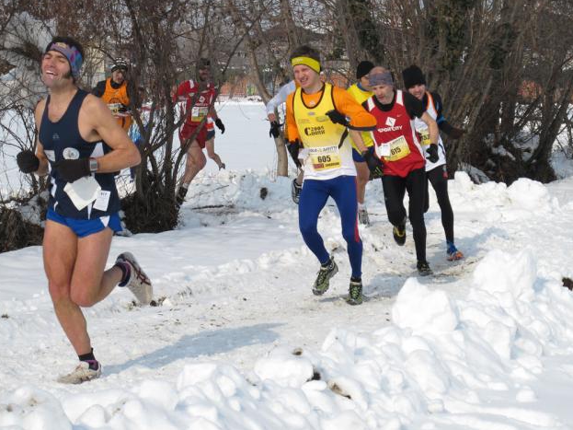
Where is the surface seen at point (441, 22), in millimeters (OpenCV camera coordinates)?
(2374, -2954, 28073)

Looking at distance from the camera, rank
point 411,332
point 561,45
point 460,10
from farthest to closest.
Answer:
point 561,45 → point 460,10 → point 411,332

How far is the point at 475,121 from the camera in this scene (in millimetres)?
34995

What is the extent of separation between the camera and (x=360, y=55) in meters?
27.8

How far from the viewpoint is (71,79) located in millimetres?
9547

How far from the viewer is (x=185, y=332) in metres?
12.3

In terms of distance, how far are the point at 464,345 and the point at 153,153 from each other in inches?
445

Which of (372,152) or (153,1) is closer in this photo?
(372,152)

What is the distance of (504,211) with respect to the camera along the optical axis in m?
22.8

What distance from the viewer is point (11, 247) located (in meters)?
18.4

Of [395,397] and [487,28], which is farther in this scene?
[487,28]

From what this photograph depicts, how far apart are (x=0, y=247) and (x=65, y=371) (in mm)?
8230

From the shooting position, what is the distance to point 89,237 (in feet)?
31.3

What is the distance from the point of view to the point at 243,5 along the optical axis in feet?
85.0

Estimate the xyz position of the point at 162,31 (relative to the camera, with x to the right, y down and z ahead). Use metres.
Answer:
(-1.36, -2.01, 20.08)

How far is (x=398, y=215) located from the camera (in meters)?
16.7

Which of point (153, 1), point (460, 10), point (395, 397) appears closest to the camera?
point (395, 397)

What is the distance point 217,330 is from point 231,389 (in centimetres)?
454

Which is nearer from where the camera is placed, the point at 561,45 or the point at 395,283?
the point at 395,283

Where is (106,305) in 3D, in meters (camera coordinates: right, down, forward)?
(-1.35, 0.68, 13.69)

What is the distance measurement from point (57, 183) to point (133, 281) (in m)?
1.34

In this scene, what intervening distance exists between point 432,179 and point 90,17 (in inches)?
159

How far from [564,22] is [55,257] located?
2594 cm
